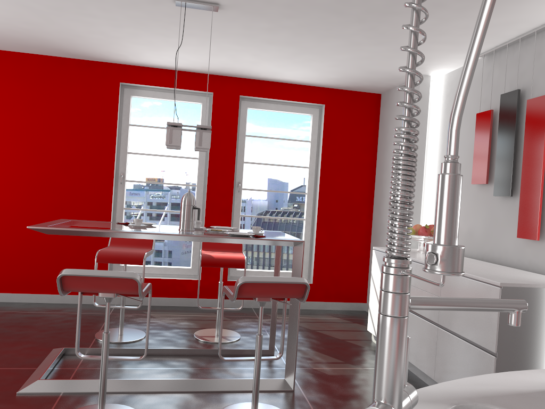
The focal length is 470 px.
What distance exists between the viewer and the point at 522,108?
3535mm

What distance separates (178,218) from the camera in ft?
17.6

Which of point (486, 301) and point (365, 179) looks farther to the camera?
point (365, 179)

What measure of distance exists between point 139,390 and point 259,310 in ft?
3.23

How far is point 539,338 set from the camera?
8.85 ft

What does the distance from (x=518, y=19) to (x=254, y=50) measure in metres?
2.14

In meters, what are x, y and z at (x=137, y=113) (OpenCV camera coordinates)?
(-1.51, -1.01, 5.25)

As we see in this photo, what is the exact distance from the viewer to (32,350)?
3.55 meters

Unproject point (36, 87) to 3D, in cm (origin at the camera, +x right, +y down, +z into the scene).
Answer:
(-246, -122, 493)

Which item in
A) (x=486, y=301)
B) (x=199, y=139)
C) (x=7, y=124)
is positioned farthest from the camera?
(x=7, y=124)

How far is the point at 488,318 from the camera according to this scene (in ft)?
8.91

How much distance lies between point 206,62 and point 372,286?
276cm

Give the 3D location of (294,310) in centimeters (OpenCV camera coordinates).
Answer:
(14, 71, 315)

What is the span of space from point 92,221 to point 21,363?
3.56 feet

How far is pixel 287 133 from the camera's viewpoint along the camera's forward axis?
18.3 feet

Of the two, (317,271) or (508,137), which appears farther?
(317,271)

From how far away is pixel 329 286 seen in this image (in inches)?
220

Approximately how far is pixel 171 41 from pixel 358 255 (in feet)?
10.4

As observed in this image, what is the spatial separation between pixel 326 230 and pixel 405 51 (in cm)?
226

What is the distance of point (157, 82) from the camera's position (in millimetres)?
5158

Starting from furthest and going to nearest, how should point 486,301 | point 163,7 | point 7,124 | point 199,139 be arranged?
point 7,124, point 163,7, point 199,139, point 486,301

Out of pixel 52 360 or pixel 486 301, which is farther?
pixel 52 360

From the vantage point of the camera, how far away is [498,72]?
3.84 metres
